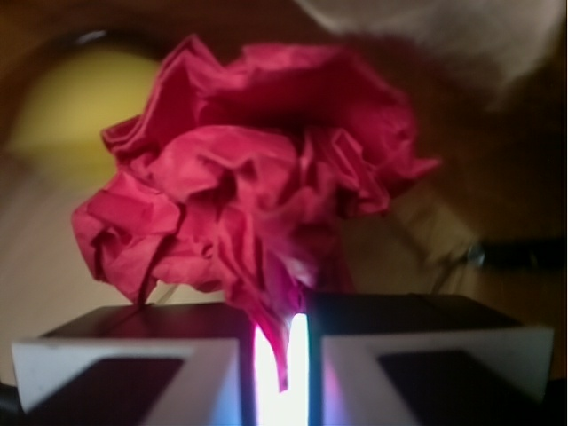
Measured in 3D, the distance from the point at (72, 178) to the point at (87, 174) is 0.3 inches.
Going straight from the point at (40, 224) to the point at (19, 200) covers 0.5 inches.
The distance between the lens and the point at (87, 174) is 4.9 inches.
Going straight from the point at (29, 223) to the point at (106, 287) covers 1.9 inches.
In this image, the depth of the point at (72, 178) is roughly 4.9 inches.
